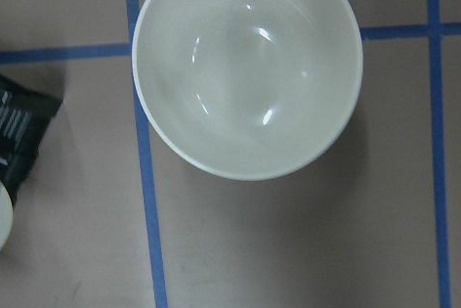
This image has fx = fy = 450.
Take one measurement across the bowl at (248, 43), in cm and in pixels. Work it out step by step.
True size ≈ 14.9 cm
Edges: (132, 59), (361, 59)
Size in pixels = 361 − 132 = 229 px
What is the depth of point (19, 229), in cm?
37.5
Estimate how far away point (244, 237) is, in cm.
37.9
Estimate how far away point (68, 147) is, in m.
0.370
